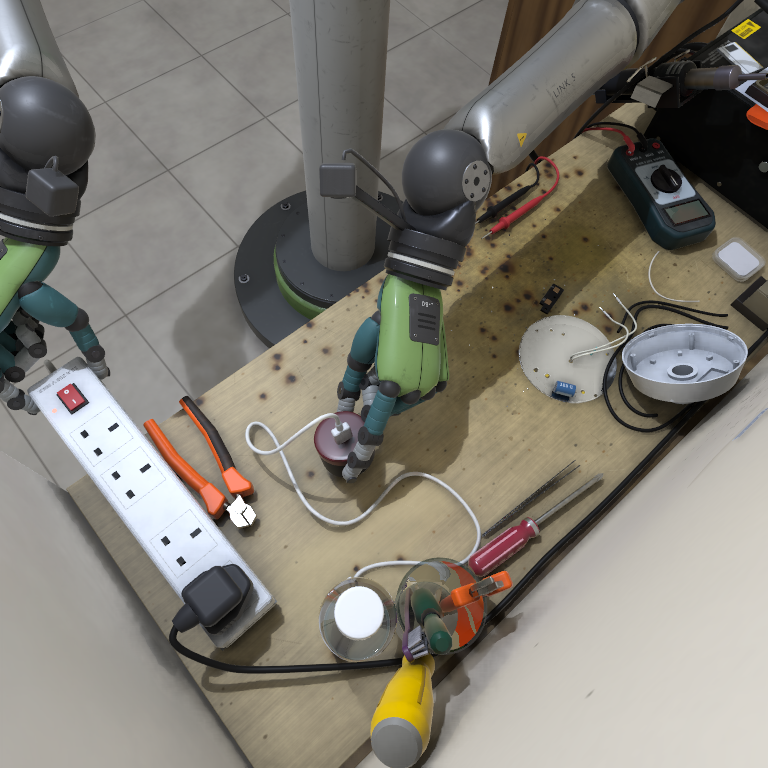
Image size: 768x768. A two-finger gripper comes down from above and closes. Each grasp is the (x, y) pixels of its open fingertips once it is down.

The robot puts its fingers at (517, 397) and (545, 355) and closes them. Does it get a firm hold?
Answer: No

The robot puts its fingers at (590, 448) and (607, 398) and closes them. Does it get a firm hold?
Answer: No

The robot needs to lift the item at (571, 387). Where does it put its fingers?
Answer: [[560, 406], [564, 377]]

